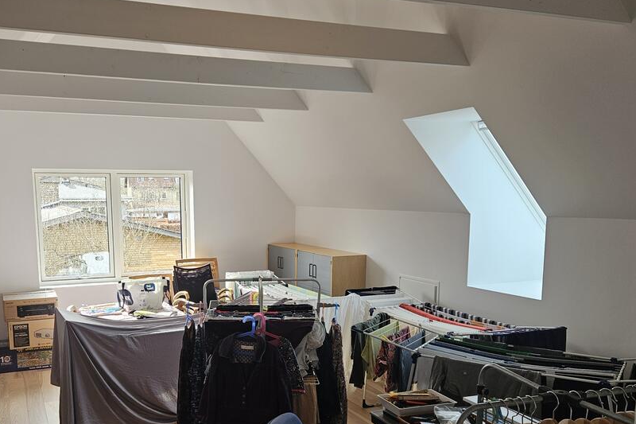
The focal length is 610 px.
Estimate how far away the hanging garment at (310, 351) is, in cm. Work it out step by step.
Opposite edges: (318, 320), (302, 374)
Actual span: about 29.7 cm
Span in pixels = sqrt((318 - 302)^2 + (374 - 320)^2) = 56 px
Distance = focal length * actual span / span in pixels = 610 * 29.7 / 56 = 323.5 cm
